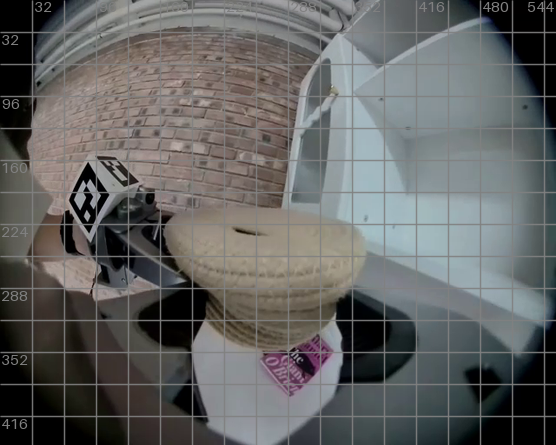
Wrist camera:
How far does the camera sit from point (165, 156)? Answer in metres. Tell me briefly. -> Around 0.440 m.
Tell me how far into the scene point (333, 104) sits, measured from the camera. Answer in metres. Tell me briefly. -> Estimated at 0.227 m.
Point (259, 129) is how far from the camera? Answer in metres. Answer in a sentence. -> The depth is 0.533 m.
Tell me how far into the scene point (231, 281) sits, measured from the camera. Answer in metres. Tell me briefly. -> 0.063 m or so.
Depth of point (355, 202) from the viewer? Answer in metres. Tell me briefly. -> 0.211 m.
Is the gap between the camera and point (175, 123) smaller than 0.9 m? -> Yes.
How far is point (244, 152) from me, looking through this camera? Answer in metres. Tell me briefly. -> 0.535 m.
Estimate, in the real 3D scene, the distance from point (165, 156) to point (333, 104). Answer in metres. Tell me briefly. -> ~0.643 m
